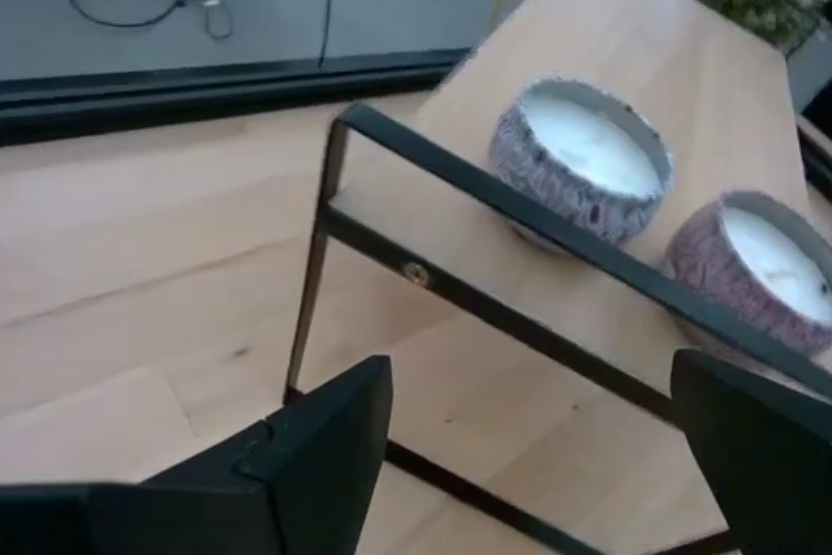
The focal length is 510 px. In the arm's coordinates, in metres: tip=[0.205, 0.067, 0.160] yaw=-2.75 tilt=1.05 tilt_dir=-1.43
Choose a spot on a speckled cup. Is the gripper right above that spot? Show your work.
Speckled cup: at (610, 213)
Going straight down, the gripper lands at: (354, 528)
Gap right in the image ≈ 0.030 m
Gap up in the image ≈ 0.057 m
Image right, in the arm's axes = (cos(yaw), sin(yaw)) = (cos(-2.75), sin(-2.75)) = (-0.924, -0.382)
Image up, in the arm's axes = (-sin(yaw), cos(yaw)) = (0.382, -0.924)
Move = gap right × image right + gap up × image up = 0.030 × (-0.924, -0.382) + 0.057 × (0.382, -0.924) = (-0.006, -0.064) m
Target = tip + move = (0.205, 0.067) + (-0.006, -0.064) = (0.199, 0.003) m
Length of the move = √((-0.006)² + (-0.064)²) = 0.064 m
Lined up (within 0.02 m)? 0.064 ≥ 0.02, so no
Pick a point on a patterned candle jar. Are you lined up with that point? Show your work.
Patterned candle jar: at (579, 153)
Going straight down, the gripper lands at: (354, 528)
Gap right in the image ≈ 0.023 m
Gap up in the image ≈ 0.081 m
Image right, in the arm's axes = (cos(yaw), sin(yaw)) = (cos(-2.75), sin(-2.75)) = (-0.924, -0.382)
Image up, in the arm's axes = (-sin(yaw), cos(yaw)) = (0.382, -0.924)
Move = gap right × image right + gap up × image up = 0.023 × (-0.924, -0.382) + 0.081 × (0.382, -0.924) = (0.010, -0.084) m
Target = tip + move = (0.205, 0.067) + (0.010, -0.084) = (0.215, -0.017) m
Length of the move = √(0.010² + (-0.084)²) = 0.085 m
Lined up (within 0.02 m)? 0.085 ≥ 0.02, so no
